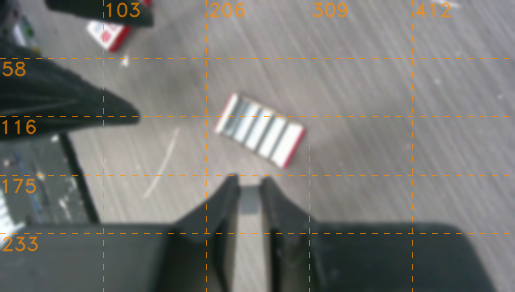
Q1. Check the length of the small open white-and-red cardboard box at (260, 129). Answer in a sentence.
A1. In the real world, the longest dimension of the small open white-and-red cardboard box at (260, 129) is about 72 mm.

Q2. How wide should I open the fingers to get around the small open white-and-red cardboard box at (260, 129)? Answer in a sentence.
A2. Measured across, the small open white-and-red cardboard box at (260, 129) comes to 41 mm.

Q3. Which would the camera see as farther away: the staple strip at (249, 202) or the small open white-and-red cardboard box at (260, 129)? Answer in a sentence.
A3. When the staple strip at (249, 202) and the small open white-and-red cardboard box at (260, 129) are compared by camera distance, the farther is the small open white-and-red cardboard box.

